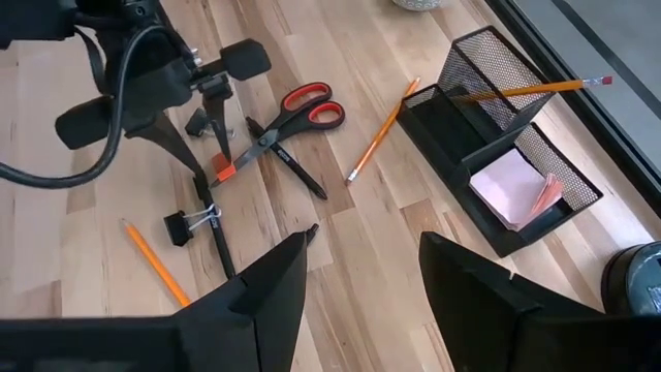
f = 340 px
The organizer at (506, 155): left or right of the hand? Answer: Right, judging by the image.
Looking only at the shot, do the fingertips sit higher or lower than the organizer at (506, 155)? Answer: In the shot, the fingertips appear lower than the organizer at (506, 155).
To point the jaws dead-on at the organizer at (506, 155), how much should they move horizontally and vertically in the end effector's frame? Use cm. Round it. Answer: The gripper should go 18 centimeters to the right and 4 centimeters down.
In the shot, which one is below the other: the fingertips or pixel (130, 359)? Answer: Pixel (130, 359) appears below the fingertips in the shot.
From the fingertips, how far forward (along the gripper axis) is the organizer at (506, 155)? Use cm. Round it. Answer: 27 centimeters in the pointing direction.
